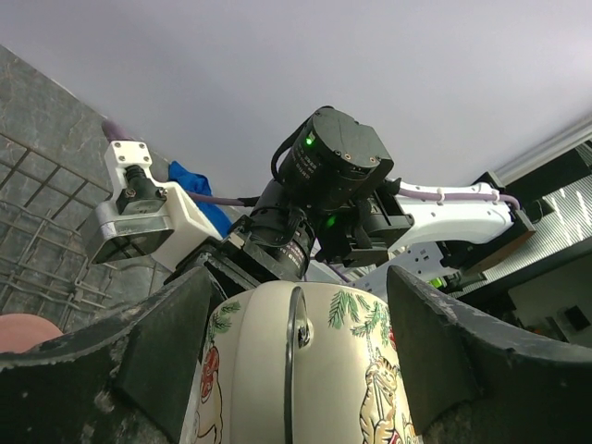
distance camera to the point at column 198, row 225:
21.4 centimeters
depth difference (the point at column 64, row 92 farther than the point at column 390, row 336):
41.4 centimeters
farthest of the point at column 268, row 18 and the point at column 186, row 388:
the point at column 268, row 18
range the point at column 493, row 47 to the point at column 186, row 388:
75.7 centimeters
measured depth of the point at column 493, row 47:
65.0 centimeters
the point at column 29, row 15 depth value:
53.9 centimeters
